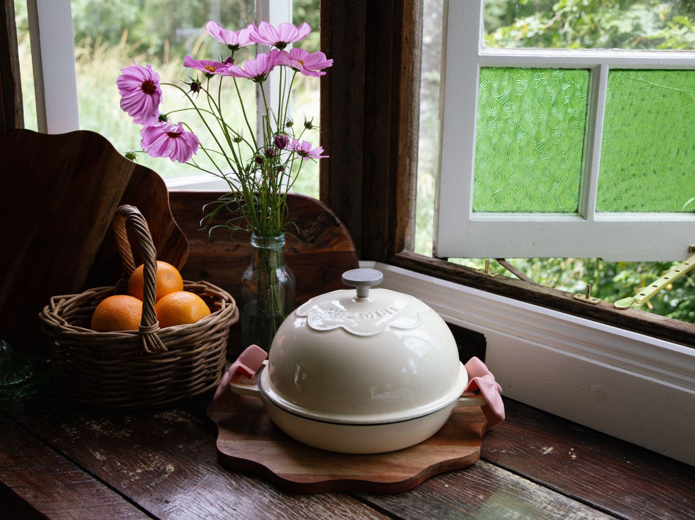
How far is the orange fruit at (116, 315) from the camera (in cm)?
98.3
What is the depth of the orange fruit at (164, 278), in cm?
106.7
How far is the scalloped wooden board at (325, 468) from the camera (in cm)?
89.3
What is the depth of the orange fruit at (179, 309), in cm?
101.2
